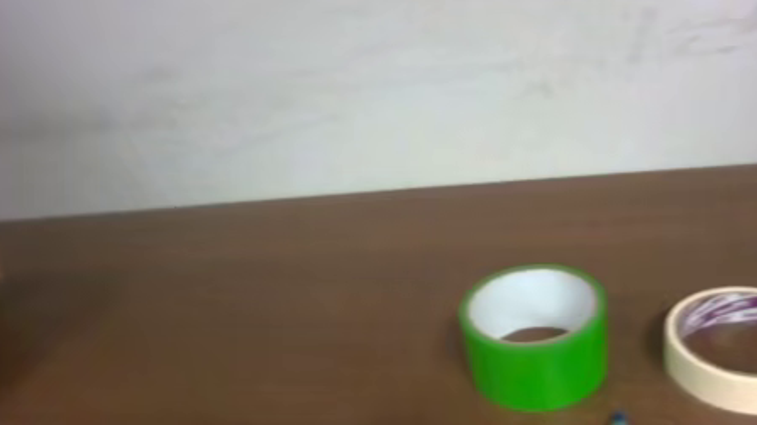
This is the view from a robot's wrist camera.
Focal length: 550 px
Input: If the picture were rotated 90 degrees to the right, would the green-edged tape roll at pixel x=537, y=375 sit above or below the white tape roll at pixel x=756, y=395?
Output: above
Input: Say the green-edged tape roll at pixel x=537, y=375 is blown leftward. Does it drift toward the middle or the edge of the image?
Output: the middle
